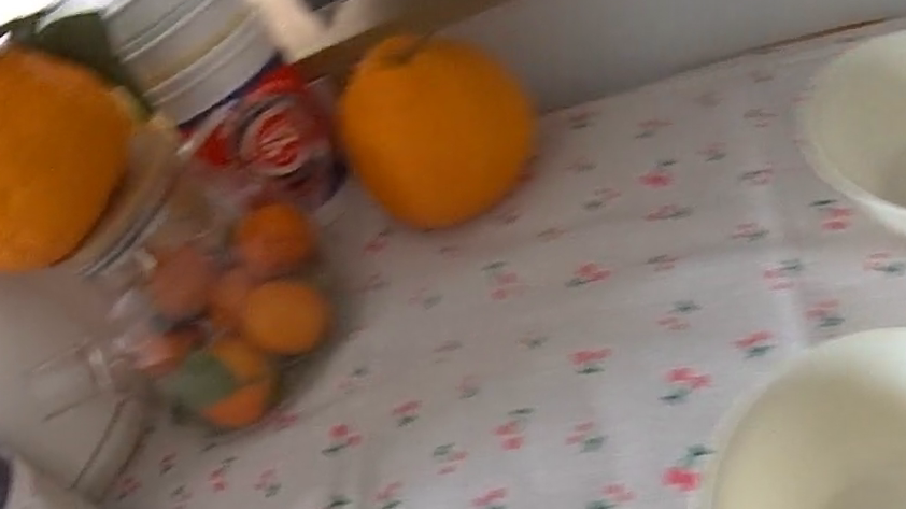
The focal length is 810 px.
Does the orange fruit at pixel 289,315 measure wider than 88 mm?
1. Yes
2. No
2. No
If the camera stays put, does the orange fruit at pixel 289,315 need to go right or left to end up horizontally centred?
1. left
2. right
2. right
